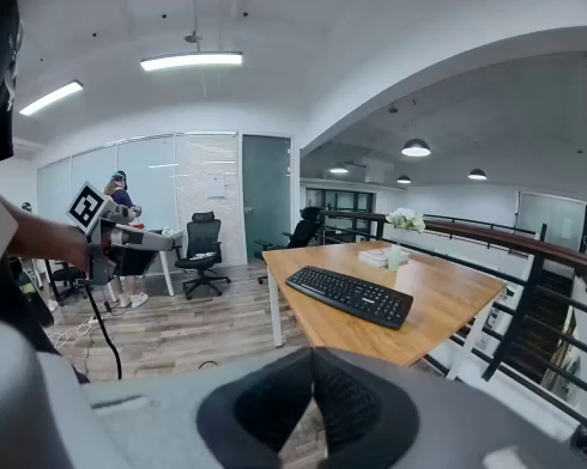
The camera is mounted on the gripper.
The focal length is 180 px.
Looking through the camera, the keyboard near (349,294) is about 53.1 centimetres away.
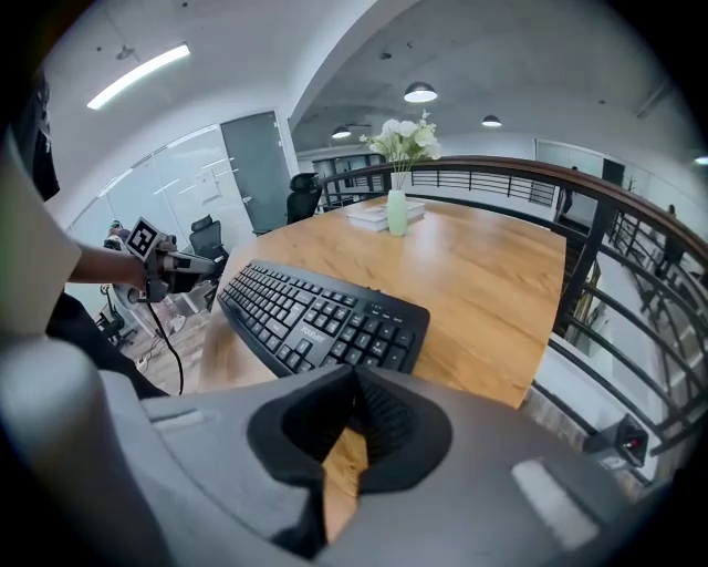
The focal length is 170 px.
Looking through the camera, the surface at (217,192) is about 198.9 centimetres away.
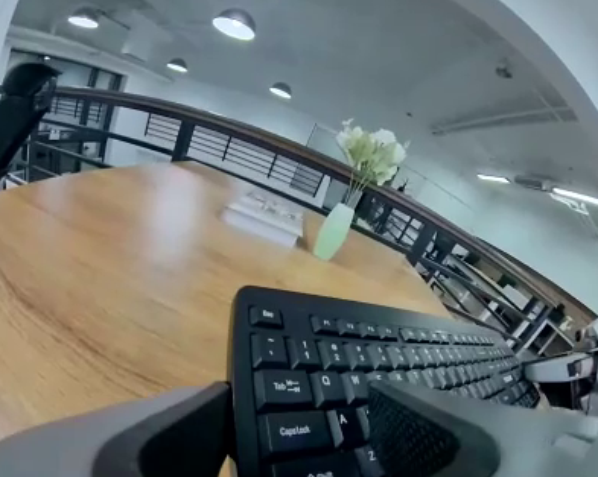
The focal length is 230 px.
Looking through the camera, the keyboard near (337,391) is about 9.3 centimetres away.
